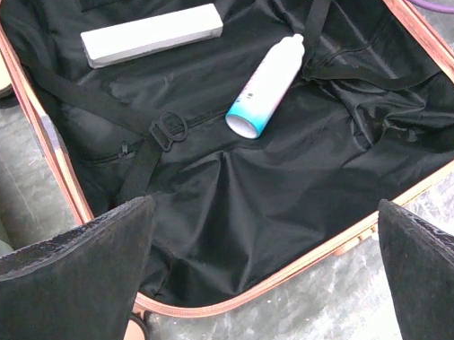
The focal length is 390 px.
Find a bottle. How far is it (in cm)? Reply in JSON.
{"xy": [250, 112], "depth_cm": 43.1}
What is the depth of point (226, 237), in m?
0.37
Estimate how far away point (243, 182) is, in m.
0.41
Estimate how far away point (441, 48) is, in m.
0.45
